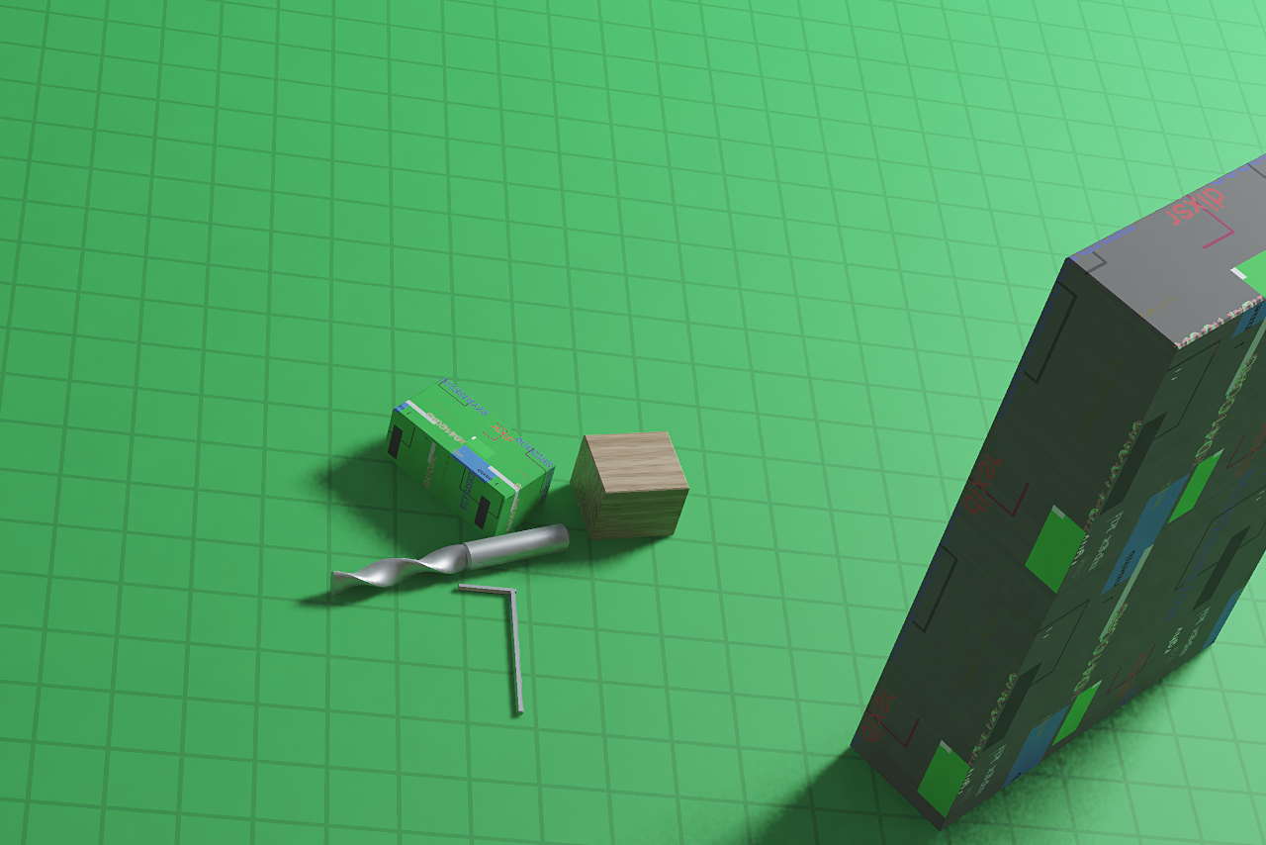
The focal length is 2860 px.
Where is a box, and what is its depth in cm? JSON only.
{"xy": [468, 458], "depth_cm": 124.0}
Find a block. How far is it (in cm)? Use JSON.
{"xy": [628, 485], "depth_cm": 124.7}
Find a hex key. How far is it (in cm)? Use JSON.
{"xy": [513, 634], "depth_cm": 121.0}
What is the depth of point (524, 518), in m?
1.26
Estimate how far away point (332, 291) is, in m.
1.34
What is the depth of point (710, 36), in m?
1.55
